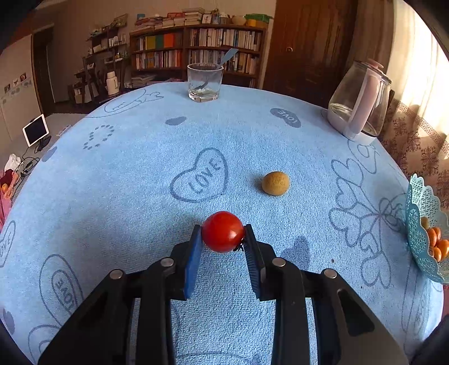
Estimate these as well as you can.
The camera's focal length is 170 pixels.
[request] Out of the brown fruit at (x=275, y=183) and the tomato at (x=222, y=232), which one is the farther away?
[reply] The brown fruit.
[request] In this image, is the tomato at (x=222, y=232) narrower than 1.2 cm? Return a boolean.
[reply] False
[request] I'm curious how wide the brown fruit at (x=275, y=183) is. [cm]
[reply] Roughly 3.0 cm.
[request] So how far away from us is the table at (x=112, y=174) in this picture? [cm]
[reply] Roughly 17.1 cm.
